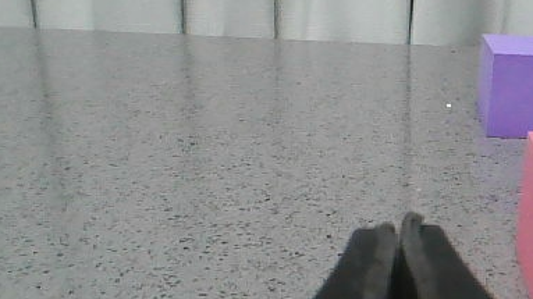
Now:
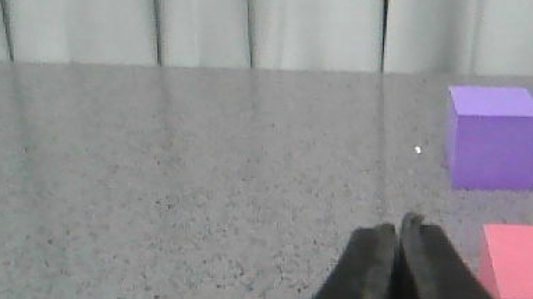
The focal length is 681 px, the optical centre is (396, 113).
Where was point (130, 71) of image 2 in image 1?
[153, 39]
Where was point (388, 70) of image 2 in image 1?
[416, 40]
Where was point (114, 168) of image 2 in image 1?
[135, 113]
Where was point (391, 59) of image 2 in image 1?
[419, 31]
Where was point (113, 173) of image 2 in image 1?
[134, 116]
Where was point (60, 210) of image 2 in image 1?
[78, 144]
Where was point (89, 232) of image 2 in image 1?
[108, 163]
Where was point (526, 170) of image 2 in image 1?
out of view
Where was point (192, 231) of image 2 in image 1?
[215, 164]
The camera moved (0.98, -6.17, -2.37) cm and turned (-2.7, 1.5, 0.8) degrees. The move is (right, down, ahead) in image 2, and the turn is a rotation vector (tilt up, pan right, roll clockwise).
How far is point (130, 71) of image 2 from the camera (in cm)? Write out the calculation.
Same point in image 1: (153, 39)
Lens distortion: small
With the camera's turn undone = (153, 39) rotated by (2.7, -1.5, -0.8) degrees = (130, 9)
Shift in y = 9 - 71 = -62 px
Pixels from centre = 9 - 113 = -104 px
Depth = (focal length · move down - pixels from centre · move ahead) / shift = (681 · (-6.17) - (-104) · (-2.37)) / (-62) = (-4201.77 - 246.48) / (-62) = -4448.25 / (-62) = 71.7 cm
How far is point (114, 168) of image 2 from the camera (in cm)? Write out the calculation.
Same point in image 1: (135, 113)
Lens distortion: small
With the camera's turn undone = (135, 113) rotated by (2.7, -1.5, -0.8) degrees = (114, 85)
Shift in y = 85 - 168 = -83 px
Pixels from centre = 85 - 113 = -28 px
Depth = (focal length · move down - pixels from centre · move ahead) / shift = (681 · (-6.17) - (-28) · (-2.37)) / (-83) = (-4201.77 - 66.36) / (-83) = -4268.13 / (-83) = 51.4 cm
